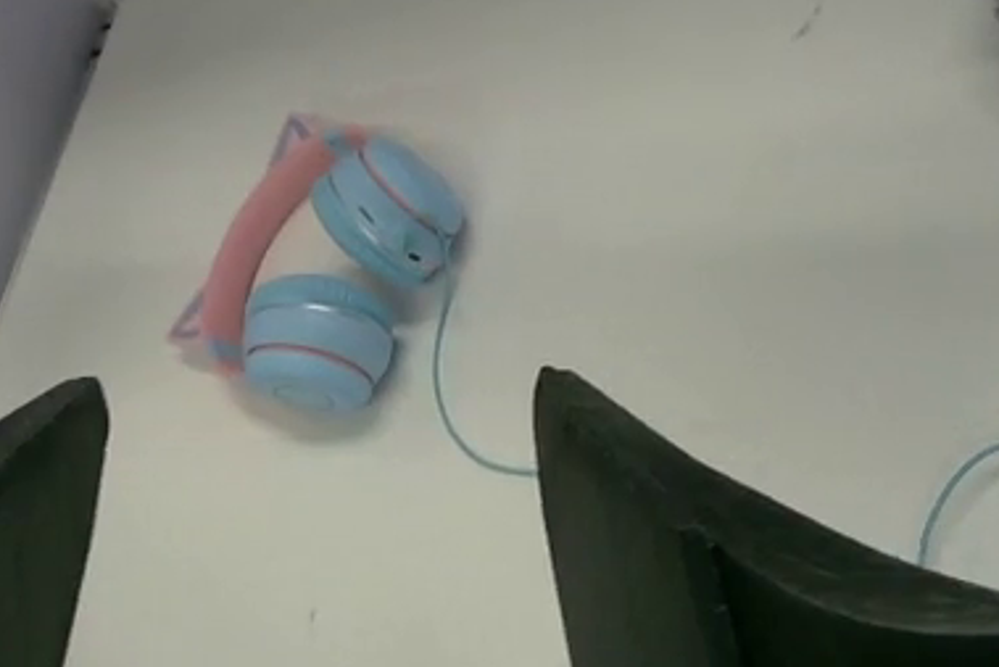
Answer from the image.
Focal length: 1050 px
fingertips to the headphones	14.8 inches
